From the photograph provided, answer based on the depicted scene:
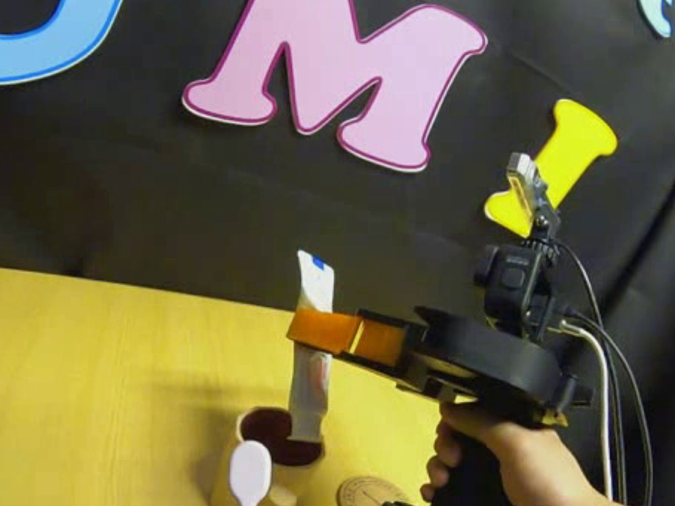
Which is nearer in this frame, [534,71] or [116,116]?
[116,116]

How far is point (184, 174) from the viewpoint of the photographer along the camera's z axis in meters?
0.617

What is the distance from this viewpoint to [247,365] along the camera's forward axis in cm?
60.0

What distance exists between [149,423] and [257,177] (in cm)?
39.5

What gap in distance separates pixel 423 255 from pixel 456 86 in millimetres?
318

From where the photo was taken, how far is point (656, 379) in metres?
0.868

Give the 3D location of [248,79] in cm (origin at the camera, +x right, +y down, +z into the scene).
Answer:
(-9.8, -25.6, 56.5)

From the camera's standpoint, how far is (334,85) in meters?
0.599

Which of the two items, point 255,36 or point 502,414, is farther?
point 255,36

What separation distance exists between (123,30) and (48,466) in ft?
1.812

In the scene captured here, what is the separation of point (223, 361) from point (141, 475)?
0.249 m

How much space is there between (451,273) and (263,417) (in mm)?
531

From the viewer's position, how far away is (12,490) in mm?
271

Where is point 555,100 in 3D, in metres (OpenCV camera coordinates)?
(0.353, -0.301, 0.679)

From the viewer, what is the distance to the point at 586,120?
70.7 cm

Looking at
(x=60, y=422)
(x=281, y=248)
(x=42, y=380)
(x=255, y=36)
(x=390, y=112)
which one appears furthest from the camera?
(x=281, y=248)

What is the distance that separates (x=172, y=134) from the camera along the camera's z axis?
57.9 cm

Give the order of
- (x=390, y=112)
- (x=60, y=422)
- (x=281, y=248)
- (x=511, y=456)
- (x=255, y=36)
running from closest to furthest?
1. (x=511, y=456)
2. (x=60, y=422)
3. (x=255, y=36)
4. (x=390, y=112)
5. (x=281, y=248)

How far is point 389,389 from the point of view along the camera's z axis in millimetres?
679

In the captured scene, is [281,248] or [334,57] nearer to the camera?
[334,57]

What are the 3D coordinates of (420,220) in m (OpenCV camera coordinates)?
(0.131, -0.063, 0.749)

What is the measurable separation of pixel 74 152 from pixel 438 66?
500 mm

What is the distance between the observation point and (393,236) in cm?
75.3
